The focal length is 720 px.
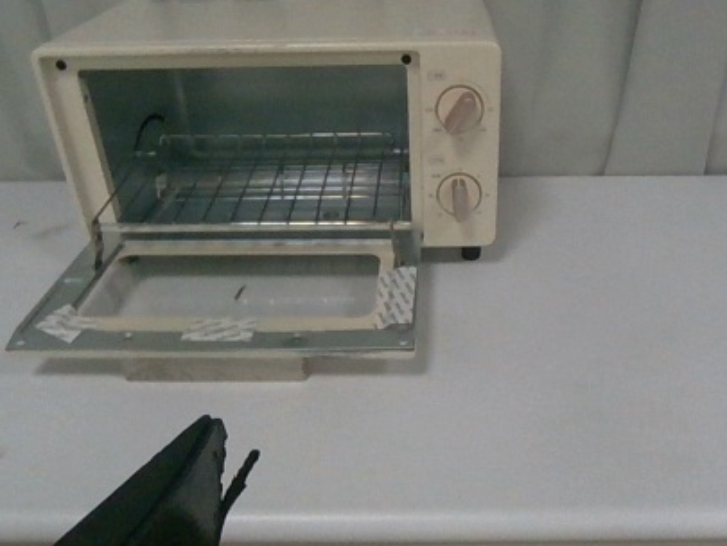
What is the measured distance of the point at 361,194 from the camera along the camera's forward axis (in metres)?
0.68

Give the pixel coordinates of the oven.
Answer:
(266,22)

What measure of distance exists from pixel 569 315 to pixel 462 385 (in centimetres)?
12.7

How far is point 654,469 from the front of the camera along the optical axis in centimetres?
41.7

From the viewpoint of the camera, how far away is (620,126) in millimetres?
732

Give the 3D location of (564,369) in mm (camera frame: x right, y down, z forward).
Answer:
(145, 69, 505)

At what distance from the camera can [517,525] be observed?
1.281 feet

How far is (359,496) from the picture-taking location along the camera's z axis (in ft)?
1.37

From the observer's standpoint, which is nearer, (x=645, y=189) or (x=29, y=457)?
(x=29, y=457)

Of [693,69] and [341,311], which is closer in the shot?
[341,311]

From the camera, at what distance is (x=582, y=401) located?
0.47m

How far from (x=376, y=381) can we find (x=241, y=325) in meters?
0.10

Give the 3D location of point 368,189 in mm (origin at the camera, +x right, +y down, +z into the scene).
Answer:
(6, -81, 695)

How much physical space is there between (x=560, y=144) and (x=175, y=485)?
0.73 metres

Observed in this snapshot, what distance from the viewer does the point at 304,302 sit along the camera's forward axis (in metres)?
0.58

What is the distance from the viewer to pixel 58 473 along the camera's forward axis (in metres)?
0.45

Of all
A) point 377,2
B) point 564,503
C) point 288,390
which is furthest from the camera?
point 377,2

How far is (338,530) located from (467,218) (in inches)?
11.85
